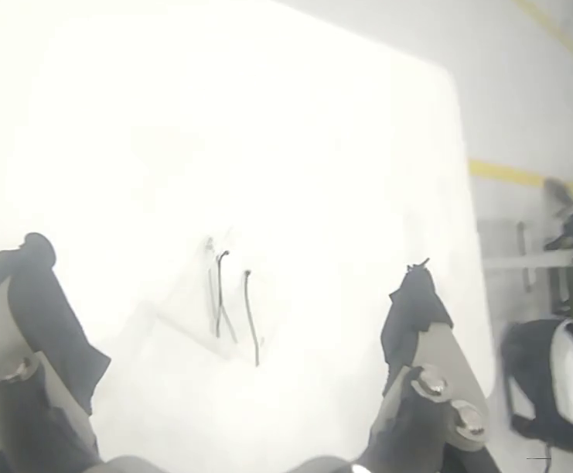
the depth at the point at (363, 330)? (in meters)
0.459 m.
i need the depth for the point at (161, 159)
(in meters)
0.307 m.
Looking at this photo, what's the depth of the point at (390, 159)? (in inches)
21.7 in.
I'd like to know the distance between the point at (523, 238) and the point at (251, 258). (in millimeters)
2869 mm.
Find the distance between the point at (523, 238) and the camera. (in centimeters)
270.7 cm.
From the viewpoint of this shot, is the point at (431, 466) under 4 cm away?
No.
